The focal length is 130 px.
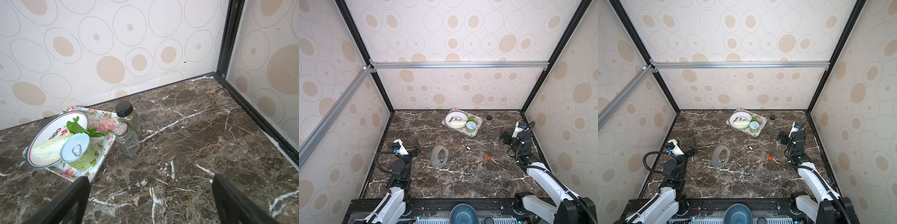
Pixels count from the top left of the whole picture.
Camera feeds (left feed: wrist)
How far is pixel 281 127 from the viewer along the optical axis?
1.083 ft

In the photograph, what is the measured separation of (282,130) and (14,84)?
2.845 ft

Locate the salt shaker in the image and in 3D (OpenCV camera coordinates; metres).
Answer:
[126,139], at (-0.052, 0.060, 0.289)

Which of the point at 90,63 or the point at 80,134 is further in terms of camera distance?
the point at 90,63

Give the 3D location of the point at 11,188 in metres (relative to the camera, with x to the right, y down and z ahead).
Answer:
(-0.379, 0.197, 0.348)

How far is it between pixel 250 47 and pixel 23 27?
26.16 inches

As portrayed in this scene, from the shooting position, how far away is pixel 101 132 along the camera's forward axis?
1.328 ft

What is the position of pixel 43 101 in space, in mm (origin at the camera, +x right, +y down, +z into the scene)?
(-437, -41, 521)

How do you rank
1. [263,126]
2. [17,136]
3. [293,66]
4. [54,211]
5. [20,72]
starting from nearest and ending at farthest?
[54,211]
[293,66]
[263,126]
[20,72]
[17,136]

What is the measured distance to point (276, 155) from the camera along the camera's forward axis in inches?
10.29

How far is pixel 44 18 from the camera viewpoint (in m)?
0.349

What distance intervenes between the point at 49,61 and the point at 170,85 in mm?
432

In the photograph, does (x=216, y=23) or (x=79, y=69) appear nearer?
(x=216, y=23)

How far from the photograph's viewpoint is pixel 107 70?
1.548 ft

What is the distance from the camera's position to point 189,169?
11.08 inches

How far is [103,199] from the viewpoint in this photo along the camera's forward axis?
281 millimetres

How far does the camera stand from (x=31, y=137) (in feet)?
1.547

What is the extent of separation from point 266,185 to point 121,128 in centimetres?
30.2
